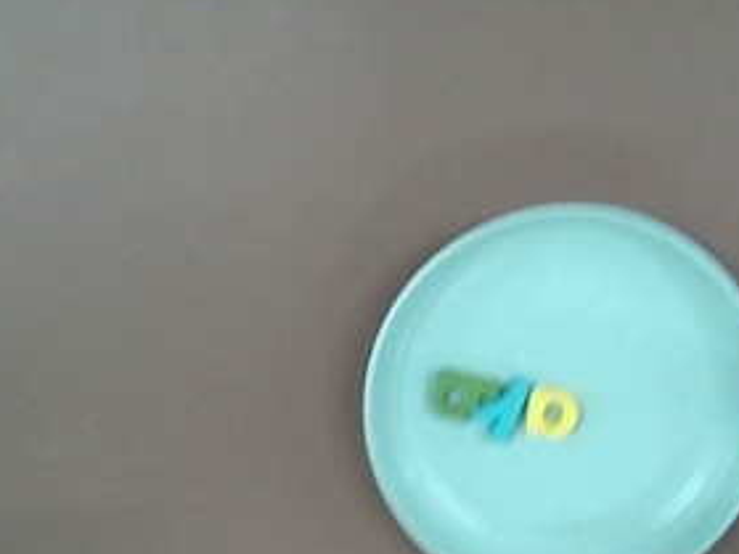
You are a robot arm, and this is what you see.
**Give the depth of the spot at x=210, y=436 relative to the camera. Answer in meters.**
The spot at x=210, y=436 sits about 0.539m away.

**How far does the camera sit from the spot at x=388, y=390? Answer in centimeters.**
Roughly 50.7cm.

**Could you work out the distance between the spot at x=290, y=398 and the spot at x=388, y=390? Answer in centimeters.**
Straight line: 5.6cm.

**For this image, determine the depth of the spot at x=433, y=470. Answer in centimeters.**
Its depth is about 51.7cm.

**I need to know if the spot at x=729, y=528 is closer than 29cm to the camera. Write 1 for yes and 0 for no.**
0

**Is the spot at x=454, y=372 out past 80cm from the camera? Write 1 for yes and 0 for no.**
0

